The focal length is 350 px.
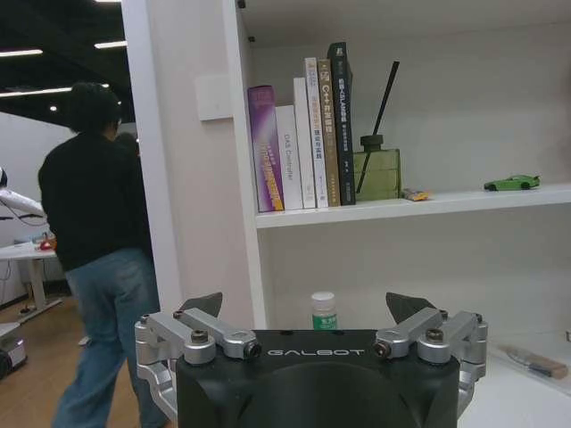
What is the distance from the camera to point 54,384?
2180mm

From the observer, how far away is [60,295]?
13.199 ft

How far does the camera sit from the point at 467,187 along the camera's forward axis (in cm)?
75.6

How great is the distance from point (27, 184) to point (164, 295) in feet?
14.277

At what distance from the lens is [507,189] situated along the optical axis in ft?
1.962

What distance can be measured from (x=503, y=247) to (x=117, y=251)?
1260 millimetres

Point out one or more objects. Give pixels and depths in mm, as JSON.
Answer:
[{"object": "reed diffuser", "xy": [375, 170], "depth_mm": 632}, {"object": "green toy car", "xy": [513, 183], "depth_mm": 591}, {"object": "white-capped bottle", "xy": [323, 310], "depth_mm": 564}]

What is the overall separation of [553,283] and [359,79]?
0.628 meters

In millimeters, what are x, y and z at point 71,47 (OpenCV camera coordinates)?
(-3196, -2549, 5158)

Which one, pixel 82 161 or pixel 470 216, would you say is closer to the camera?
pixel 470 216

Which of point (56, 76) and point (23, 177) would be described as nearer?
point (23, 177)

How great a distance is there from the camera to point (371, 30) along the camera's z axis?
0.676m

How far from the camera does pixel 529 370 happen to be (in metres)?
0.643

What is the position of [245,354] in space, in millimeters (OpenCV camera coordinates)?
(-16, 54, 140)

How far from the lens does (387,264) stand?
780 millimetres

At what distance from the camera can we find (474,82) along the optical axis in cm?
73.2

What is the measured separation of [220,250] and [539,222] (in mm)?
707

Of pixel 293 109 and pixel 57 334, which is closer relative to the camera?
pixel 293 109
